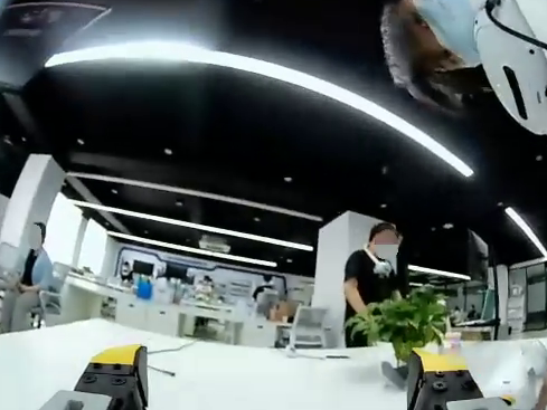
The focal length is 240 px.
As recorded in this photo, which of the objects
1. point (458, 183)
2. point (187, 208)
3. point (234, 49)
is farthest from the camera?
point (187, 208)

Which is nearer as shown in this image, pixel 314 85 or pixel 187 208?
pixel 314 85

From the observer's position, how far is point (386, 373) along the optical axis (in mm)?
492

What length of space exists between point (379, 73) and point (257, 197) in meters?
2.42

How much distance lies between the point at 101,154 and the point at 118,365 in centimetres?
368.6

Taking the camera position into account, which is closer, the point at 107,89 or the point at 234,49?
the point at 234,49

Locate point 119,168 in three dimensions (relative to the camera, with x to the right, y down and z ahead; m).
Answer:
(-2.301, -0.624, 2.974)

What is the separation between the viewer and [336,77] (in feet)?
5.25

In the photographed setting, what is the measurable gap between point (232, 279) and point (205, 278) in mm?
628

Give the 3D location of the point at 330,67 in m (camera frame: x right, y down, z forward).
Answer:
(0.412, -1.053, 1.534)

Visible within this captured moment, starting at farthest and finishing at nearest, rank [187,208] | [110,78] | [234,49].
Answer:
1. [187,208]
2. [110,78]
3. [234,49]

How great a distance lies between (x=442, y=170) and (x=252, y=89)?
2376mm

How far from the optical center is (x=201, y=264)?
521.8 centimetres

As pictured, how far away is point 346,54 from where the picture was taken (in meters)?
1.41

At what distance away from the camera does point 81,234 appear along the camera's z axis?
428.4 cm

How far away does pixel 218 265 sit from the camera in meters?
5.27

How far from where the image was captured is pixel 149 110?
84.48 inches

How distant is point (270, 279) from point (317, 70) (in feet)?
15.03

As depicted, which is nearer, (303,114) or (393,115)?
(393,115)

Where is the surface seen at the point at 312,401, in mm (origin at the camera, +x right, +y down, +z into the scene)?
(92, 469, 417)

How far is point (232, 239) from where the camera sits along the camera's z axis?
521.4 cm

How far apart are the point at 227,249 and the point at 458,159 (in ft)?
15.39

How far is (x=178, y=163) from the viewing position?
291.7cm
